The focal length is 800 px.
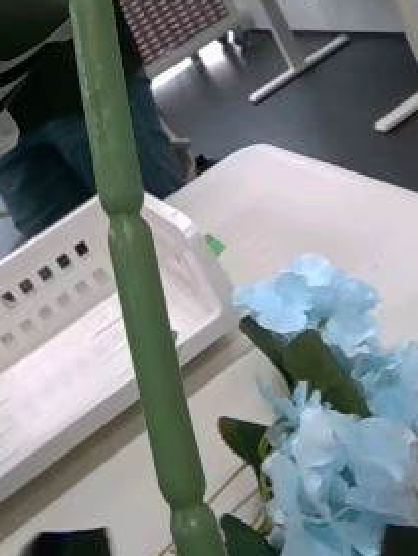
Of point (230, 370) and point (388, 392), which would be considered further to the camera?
point (230, 370)

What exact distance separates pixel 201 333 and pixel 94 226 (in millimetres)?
261

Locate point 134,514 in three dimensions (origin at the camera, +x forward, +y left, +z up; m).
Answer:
(0.646, 0.056, -0.179)

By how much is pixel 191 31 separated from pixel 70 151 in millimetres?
3523

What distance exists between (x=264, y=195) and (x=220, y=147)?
8.277 feet

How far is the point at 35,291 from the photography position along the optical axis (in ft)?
3.06

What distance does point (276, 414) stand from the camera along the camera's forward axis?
1.747 feet

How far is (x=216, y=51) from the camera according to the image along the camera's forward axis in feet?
15.85

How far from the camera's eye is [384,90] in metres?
3.09

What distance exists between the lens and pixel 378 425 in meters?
0.48

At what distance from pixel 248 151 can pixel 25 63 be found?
95.4cm

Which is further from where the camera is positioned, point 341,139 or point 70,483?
point 341,139

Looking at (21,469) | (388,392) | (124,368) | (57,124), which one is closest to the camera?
(388,392)

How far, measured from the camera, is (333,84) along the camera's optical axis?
339.5 cm

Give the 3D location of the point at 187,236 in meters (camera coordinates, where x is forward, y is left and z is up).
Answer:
(0.734, 0.019, 0.039)

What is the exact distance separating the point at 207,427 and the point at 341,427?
220 mm

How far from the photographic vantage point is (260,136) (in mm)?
3335

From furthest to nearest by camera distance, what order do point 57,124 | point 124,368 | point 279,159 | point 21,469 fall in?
1. point 57,124
2. point 279,159
3. point 124,368
4. point 21,469

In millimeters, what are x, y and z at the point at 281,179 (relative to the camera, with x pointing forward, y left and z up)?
(1015, -92, 127)

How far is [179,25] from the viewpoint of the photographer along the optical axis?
15.282ft

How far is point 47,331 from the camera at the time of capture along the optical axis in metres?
0.95

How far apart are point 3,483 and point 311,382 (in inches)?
12.22
